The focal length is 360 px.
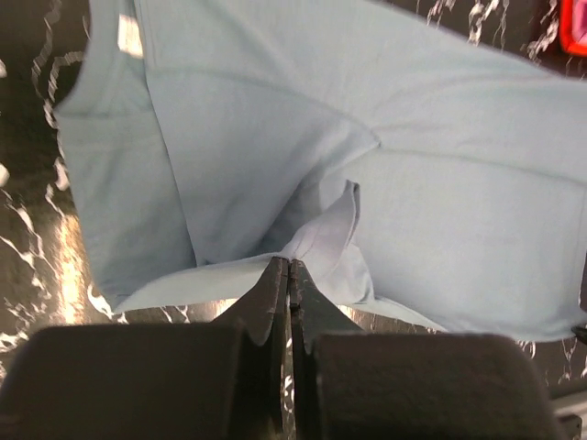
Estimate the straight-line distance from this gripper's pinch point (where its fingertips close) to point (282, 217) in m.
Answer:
0.20

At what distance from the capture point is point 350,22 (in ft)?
1.18

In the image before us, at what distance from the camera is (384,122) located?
38.2 centimetres

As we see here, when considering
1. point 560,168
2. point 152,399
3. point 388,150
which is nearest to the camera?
point 152,399

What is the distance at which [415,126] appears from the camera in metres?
0.40

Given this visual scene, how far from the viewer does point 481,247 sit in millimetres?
450

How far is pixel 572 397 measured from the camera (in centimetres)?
3.1

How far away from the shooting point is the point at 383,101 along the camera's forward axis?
38.1 centimetres

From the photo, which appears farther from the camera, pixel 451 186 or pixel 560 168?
pixel 560 168

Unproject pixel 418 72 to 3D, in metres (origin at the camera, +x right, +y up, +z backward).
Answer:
(0.138, 0.167, -0.395)

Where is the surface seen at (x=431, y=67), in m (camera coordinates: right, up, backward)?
(0.154, 0.176, -0.400)

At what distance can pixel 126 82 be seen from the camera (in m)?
0.29

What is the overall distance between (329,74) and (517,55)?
0.28m

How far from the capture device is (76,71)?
283 mm

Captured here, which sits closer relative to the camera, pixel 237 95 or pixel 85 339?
pixel 85 339

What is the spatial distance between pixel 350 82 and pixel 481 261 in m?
0.28

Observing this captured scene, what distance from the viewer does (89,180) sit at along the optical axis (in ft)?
0.95

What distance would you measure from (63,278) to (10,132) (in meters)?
0.12

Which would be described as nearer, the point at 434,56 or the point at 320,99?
the point at 320,99

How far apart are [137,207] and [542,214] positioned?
0.51 meters

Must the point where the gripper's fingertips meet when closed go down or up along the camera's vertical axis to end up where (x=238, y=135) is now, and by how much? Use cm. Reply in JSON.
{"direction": "up", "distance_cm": 10.1}

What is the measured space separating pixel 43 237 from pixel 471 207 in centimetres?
44.9

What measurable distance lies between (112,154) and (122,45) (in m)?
0.09

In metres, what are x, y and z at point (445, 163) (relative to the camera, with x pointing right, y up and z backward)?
(0.177, 0.070, -0.419)

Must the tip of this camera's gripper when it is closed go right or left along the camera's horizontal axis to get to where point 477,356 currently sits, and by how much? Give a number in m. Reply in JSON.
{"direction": "right", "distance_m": 0.019}

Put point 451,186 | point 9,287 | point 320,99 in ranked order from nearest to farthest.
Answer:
point 9,287 < point 320,99 < point 451,186

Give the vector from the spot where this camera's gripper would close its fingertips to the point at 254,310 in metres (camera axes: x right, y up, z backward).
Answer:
(-0.008, -0.003, 0.057)
